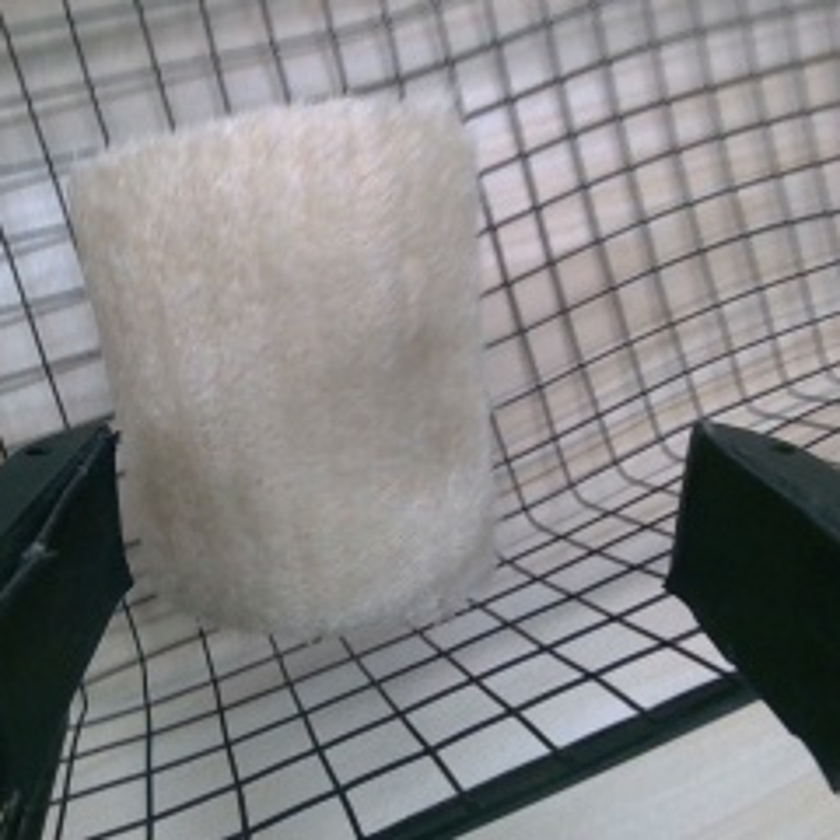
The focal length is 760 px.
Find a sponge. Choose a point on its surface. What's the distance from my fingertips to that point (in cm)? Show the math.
Where the fingertips would meet: at (390, 470), depth: about 11.4 cm
Sponge: at (278, 225), depth: about 10.0 cm
Ahead = object depth - fingertip depth = 10.0 - 11.4 = -1.4 cm
Right of the fingertips: about -1.6 cm
Down from the fingertips: about -3.3 cm
Total distance = sqrt(ahead^2 + right^2 + down^2) = sqrt((-1.4)^2 + (-1.6)^2 + (-3.3)^2) = 3.9 cm
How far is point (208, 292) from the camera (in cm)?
10.4
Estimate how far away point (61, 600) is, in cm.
8.0
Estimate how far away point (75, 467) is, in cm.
8.7
